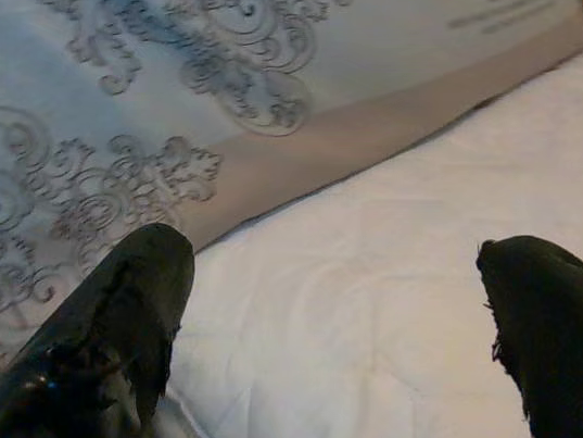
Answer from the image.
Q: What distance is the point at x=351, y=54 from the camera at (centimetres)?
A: That's 47.4 cm.
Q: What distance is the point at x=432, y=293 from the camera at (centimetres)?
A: That's 31.8 cm.
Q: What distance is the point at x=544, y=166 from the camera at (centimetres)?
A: That's 43.4 cm.
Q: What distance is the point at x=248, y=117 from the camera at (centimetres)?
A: That's 44.4 cm.
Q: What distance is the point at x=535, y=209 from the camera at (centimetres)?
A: That's 38.2 cm.
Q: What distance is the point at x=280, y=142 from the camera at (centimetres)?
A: That's 45.7 cm.
